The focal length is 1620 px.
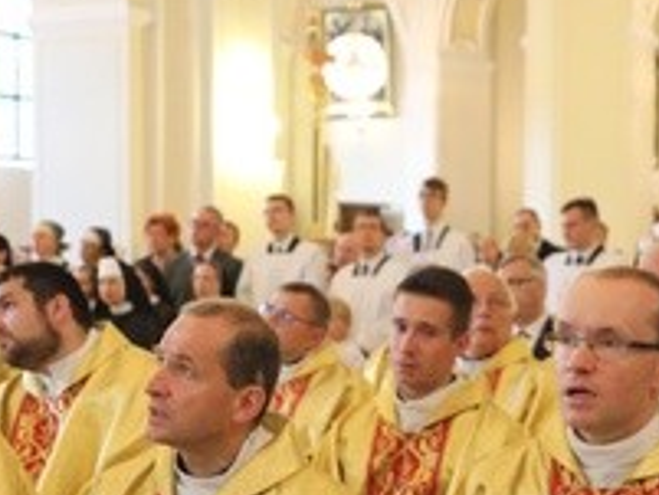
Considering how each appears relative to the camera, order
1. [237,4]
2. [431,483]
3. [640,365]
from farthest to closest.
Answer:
[237,4] → [431,483] → [640,365]

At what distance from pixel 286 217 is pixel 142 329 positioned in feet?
7.25

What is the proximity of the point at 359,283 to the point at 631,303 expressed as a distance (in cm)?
839

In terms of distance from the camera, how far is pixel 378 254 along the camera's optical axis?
38.8 feet

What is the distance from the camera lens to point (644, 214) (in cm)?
1612

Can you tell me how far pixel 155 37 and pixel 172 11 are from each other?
0.31m

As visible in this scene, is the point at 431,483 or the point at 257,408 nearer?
the point at 257,408

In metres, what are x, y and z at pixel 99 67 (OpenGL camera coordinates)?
(-1.94, 1.54, -14.41)

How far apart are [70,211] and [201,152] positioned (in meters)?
1.25

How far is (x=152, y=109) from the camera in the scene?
14.5 metres

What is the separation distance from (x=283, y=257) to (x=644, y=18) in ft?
17.0

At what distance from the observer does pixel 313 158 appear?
18.6 metres

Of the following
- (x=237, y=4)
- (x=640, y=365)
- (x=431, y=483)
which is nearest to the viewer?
(x=640, y=365)

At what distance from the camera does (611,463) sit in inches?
125

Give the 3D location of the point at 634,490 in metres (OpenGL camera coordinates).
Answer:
(0.60, -0.48, -3.15)

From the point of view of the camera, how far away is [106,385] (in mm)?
5896

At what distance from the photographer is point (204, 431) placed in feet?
11.6

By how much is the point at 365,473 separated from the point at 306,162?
509 inches

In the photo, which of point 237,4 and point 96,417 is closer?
point 96,417

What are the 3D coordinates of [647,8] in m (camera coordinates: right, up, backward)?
(3.13, 2.37, -15.85)

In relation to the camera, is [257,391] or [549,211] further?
[549,211]

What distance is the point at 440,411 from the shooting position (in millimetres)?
5207

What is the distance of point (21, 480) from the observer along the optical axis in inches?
164
